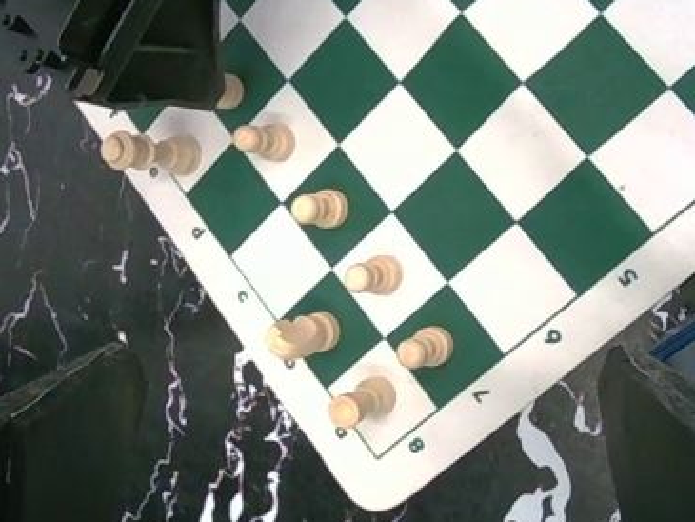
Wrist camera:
<question>Which is nearer to us in this shot, the surface at [349, 48] or the surface at [31, 498]? Answer in a sentence.</question>
<answer>Pretty sure it's the surface at [31, 498].</answer>
<question>Is the distance from the camera to the surface at [33, 301] greater than the distance to the surface at [372, 482]?</question>
<answer>Yes.</answer>
<question>Pick the nearer of the surface at [267, 521] and the surface at [617, 414]. Tell me briefly.</question>
<answer>the surface at [617, 414]</answer>
<question>What's the depth to the surface at [659, 109]? Tell me briefly.</question>
<answer>28.3 cm.</answer>
<question>I want to know how far the surface at [31, 498] is from the surface at [267, 521]. Tell me briefly.</question>
<answer>About 28.3 cm, straight-line.</answer>
<question>How much distance lies between the surface at [372, 482] and the surface at [617, 414], point to point? Tell me briefly.</question>
<answer>Roughly 22.7 cm in a straight line.</answer>
